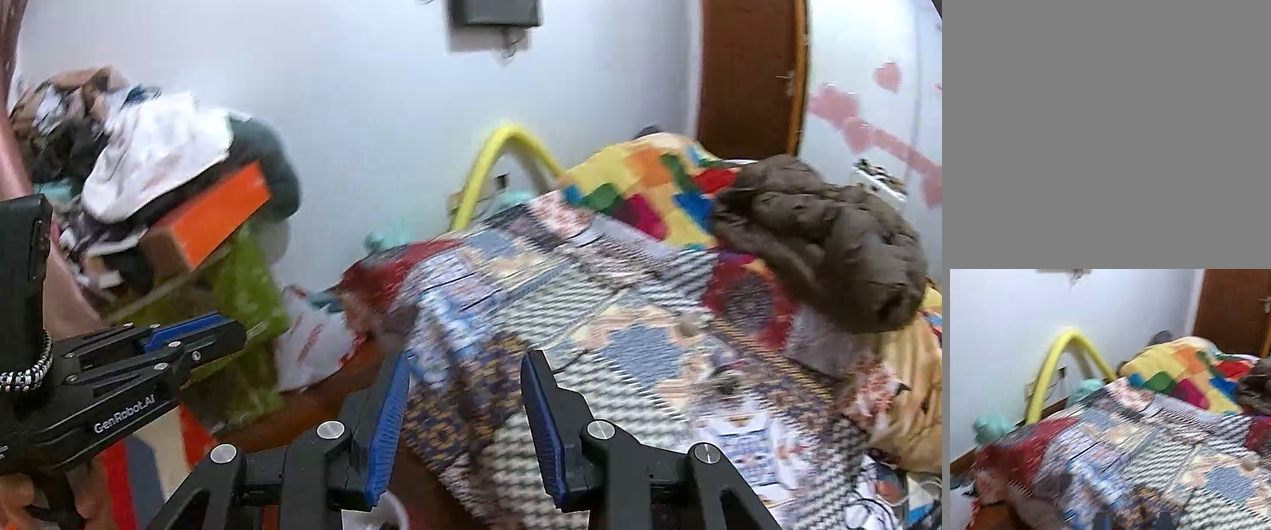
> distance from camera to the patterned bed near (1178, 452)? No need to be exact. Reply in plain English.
The z-distance from the camera to the patterned bed near (1178, 452) is 0.6 m.
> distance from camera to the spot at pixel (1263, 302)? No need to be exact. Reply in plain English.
The z-distance from the camera to the spot at pixel (1263, 302) is 2.4 m.
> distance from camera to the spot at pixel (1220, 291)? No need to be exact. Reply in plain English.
The z-distance from the camera to the spot at pixel (1220, 291) is 2.7 m.
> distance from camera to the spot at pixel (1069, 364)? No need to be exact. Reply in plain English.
The z-distance from the camera to the spot at pixel (1069, 364) is 1.6 m.
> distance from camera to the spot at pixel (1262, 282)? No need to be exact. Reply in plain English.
The z-distance from the camera to the spot at pixel (1262, 282) is 2.4 m.
